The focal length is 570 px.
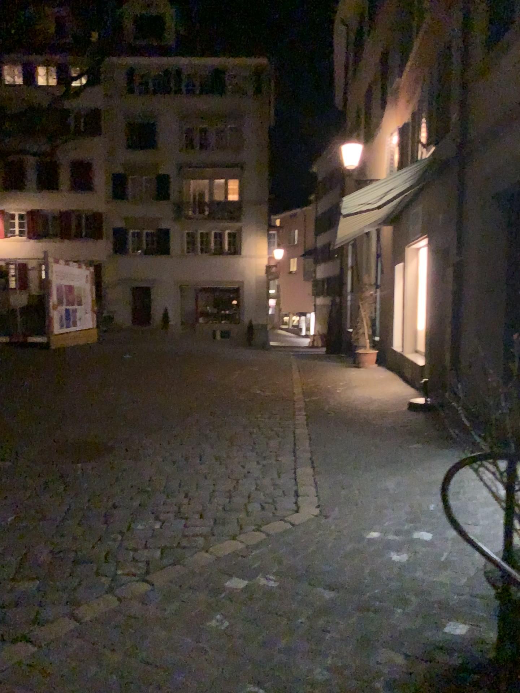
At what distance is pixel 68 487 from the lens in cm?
427

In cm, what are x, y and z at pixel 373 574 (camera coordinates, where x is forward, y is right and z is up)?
(291, 58, -120)

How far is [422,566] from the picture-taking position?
2971mm

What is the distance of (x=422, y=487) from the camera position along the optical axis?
4.13 m

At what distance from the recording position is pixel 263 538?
339 cm

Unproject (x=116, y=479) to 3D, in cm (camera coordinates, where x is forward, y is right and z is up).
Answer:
(443, -110, -109)

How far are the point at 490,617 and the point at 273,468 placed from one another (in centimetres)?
241

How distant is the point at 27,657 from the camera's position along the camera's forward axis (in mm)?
2336

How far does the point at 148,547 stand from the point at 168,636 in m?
0.90

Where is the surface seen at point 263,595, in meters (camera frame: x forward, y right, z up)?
(2.75, 0.02, -1.23)

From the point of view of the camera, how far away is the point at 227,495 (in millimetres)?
4113

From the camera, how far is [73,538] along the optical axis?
344 centimetres

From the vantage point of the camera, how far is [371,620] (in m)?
2.52

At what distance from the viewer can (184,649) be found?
2.35 meters
